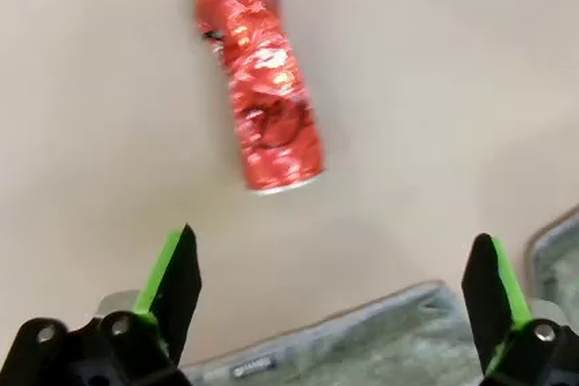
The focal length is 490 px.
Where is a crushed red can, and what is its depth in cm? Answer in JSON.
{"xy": [237, 7], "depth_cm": 27.2}
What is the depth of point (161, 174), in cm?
32.2
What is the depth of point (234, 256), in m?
0.335
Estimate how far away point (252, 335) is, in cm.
34.3
